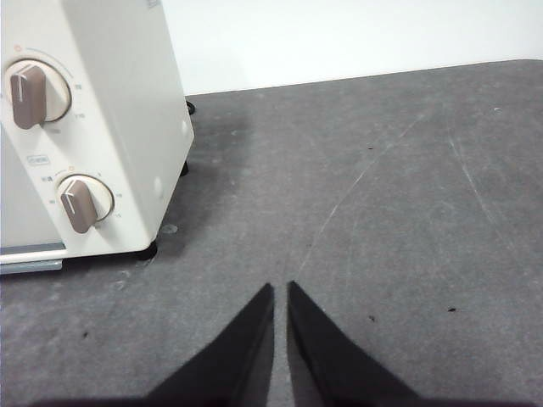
Seen from the camera, which is farther off, the surface at (459, 335) or the surface at (127, 236)? Answer in a sentence. -> That's the surface at (127, 236).
Seen from the camera, which is farther off, the surface at (446, 196) or the surface at (120, 273)? Answer in a sentence. -> That's the surface at (446, 196).
Seen from the camera, which is farther off, the surface at (395, 202) or the surface at (290, 362)? Answer in a sentence. -> That's the surface at (395, 202).
What's the camera depth reading for the surface at (113, 87)? [inches] Answer in a sentence. -> It's about 9.8 inches away.
Please estimate how far the surface at (290, 362) lies from the surface at (127, 236). [inches] Answer in a sentence. -> My estimate is 8.2 inches.
Any idea how far the surface at (113, 87) is from the surface at (120, 273)? [inches] Tell me briefly. -> About 5.9 inches.
